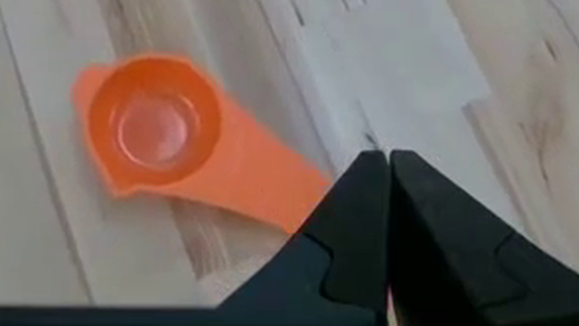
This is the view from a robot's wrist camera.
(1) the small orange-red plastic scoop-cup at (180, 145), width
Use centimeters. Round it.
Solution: Around 5 cm, I'd say.
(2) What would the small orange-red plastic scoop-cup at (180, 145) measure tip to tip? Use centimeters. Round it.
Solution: Around 10 cm long.
